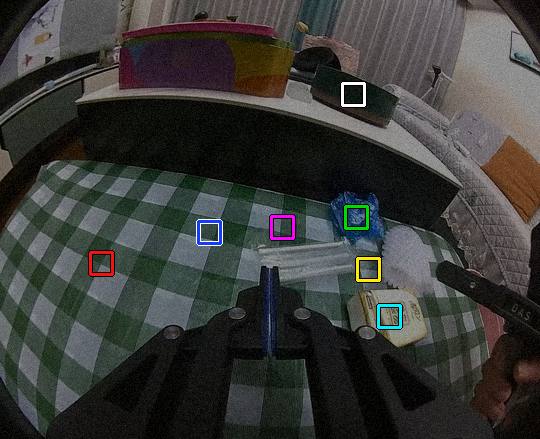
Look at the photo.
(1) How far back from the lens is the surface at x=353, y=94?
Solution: 22.9 cm
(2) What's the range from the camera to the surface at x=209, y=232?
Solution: 18.7 cm
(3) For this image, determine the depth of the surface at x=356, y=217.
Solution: 20.8 cm
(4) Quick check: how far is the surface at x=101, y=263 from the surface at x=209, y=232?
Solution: 10.8 cm
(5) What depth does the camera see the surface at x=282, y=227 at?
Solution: 21.0 cm
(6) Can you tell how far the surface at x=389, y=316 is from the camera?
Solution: 13.0 cm
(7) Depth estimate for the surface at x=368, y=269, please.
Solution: 19.5 cm
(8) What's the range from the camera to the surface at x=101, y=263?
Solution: 13.4 cm
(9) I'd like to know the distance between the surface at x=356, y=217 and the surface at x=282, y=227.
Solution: 8.0 cm
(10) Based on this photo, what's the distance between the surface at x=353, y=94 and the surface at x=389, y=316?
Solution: 26.4 cm
